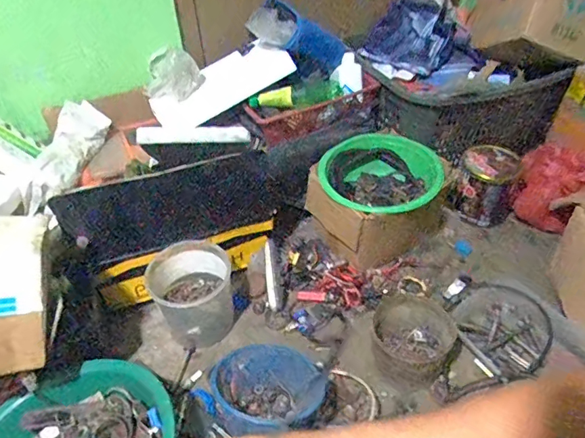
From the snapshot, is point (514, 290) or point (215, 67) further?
point (215, 67)

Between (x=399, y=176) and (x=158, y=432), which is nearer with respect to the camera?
(x=158, y=432)

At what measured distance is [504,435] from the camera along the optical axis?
339 millimetres

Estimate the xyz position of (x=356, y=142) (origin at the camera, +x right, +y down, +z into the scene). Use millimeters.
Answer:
(152, -181, 1131)

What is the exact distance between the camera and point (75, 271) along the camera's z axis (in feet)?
3.00

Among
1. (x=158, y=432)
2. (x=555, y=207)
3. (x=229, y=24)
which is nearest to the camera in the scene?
(x=158, y=432)

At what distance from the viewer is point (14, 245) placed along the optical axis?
68.9cm

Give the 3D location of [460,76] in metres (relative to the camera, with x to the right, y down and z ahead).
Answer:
(0.398, -0.339, 1.129)

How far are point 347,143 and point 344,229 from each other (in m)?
0.20

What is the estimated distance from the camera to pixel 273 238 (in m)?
1.08

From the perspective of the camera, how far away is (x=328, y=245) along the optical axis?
112.0 cm

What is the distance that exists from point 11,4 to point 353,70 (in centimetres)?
72.1

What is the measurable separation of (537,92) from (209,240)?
829mm

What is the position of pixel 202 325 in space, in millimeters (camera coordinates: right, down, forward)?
(-184, 217, 972)

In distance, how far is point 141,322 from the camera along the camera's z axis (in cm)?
100.7

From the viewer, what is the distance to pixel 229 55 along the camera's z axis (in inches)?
42.98

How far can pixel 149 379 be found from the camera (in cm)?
77.0

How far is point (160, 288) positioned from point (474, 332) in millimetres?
659

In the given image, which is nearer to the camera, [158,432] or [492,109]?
[158,432]

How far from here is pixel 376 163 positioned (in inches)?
44.70

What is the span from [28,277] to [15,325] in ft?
0.24

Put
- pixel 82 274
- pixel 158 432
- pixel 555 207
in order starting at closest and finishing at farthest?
pixel 158 432
pixel 82 274
pixel 555 207

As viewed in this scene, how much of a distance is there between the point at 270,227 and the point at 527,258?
0.65 m
